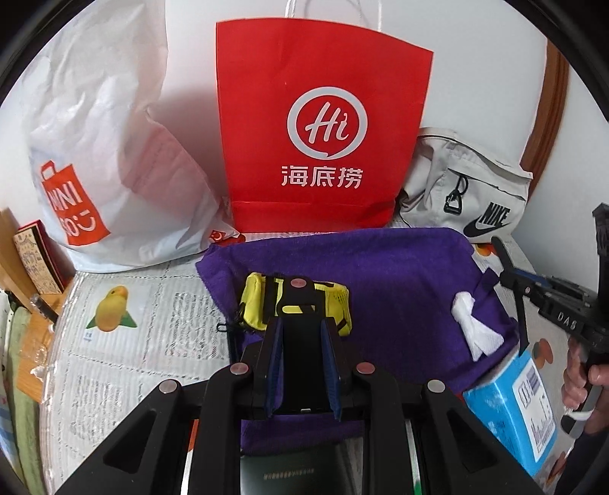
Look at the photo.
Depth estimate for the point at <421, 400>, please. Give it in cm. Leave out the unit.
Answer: 6.1
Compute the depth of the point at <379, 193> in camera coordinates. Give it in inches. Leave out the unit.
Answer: 11.1
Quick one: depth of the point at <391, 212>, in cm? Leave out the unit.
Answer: 31.3
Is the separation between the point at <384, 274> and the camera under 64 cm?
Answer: yes
